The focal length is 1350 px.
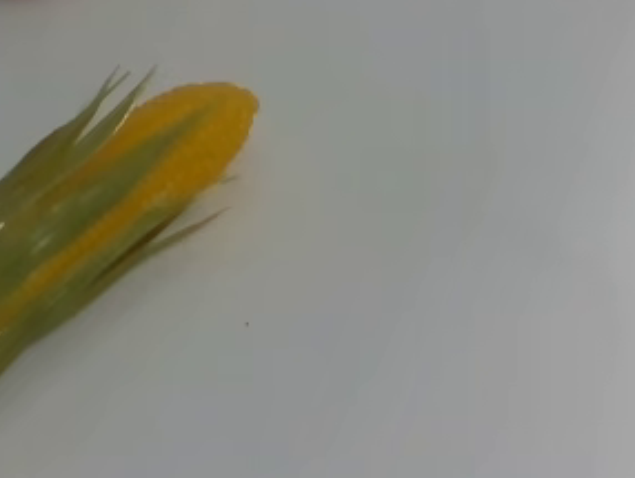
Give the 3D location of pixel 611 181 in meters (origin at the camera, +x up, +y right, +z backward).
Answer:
(0.021, 0.105, -0.487)

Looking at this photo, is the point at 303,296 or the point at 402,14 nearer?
the point at 303,296

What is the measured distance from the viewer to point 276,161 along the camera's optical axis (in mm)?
486

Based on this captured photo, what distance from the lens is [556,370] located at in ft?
1.45

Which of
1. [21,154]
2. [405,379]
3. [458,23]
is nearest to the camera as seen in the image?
[405,379]

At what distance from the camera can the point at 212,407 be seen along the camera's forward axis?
0.43 m

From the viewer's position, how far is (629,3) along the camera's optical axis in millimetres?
538

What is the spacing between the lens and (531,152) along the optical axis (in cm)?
49.3

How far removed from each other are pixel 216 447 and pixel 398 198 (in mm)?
114

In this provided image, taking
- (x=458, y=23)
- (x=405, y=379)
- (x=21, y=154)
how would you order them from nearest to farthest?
(x=405, y=379)
(x=21, y=154)
(x=458, y=23)

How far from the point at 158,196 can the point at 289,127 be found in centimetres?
7.5

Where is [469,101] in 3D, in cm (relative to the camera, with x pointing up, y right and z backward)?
(5.2, 5.7, -50.6)

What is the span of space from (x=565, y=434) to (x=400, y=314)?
0.212 feet

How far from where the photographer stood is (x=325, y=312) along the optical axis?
0.45 m

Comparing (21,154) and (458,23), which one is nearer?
(21,154)

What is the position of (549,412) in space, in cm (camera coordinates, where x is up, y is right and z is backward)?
(-5.4, 7.3, -43.3)

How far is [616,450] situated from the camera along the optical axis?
0.43 m

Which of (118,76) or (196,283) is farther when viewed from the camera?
(118,76)

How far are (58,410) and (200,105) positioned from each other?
4.35 inches

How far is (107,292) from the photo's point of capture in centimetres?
45.1

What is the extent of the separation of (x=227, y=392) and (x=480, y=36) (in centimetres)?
18.2

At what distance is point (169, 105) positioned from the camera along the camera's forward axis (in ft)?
1.49

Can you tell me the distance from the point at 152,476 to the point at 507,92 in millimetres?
199
